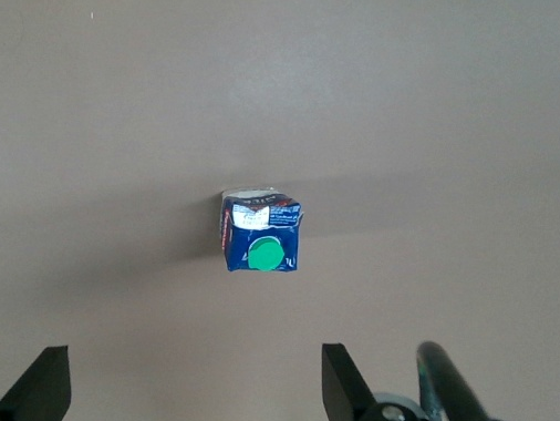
Input: Ignoring left-right and up-down, how far ahead of the fingers along the tool axis is the dark blue milk carton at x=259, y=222 in cm?
Output: 23.7 cm
Input: If you want to line up with the dark blue milk carton, is it a left or a right move?
Output: right
